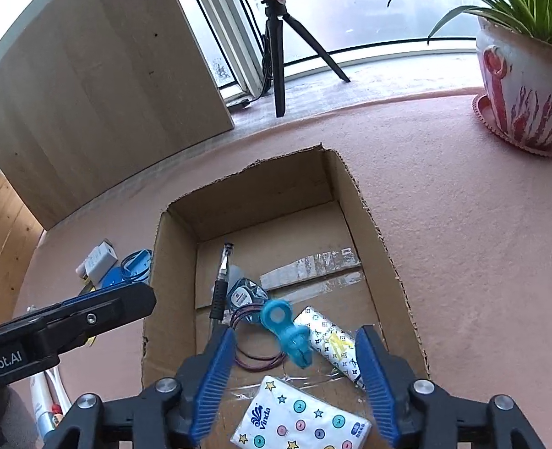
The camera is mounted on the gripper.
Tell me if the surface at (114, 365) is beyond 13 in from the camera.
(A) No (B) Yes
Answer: A
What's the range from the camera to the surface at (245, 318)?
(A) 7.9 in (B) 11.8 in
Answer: A
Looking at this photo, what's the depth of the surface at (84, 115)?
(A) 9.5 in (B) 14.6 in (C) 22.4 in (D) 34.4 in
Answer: B
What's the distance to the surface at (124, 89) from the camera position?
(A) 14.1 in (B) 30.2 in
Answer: A
